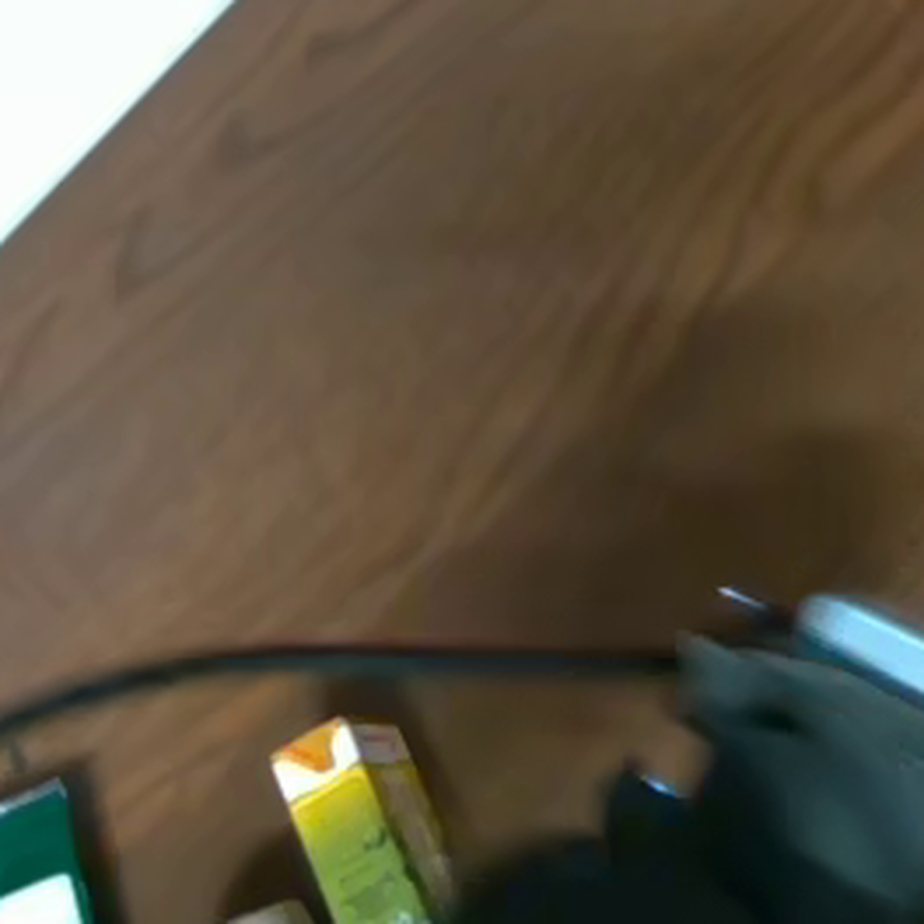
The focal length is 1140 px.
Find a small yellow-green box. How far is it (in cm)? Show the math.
Location: (348, 771)
Endpoints: (330, 908), (447, 862)
Size in pixels = √((447 - 330)² + (908 - 862)²) = 126 px
Physical size ≈ 5.2 cm
Depth = focal length · physical size / size in pixels = 1140 · 5.2 / 126 = 47.0 cm
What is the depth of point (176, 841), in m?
0.549
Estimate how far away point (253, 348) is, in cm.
59.7
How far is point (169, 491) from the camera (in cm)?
59.6
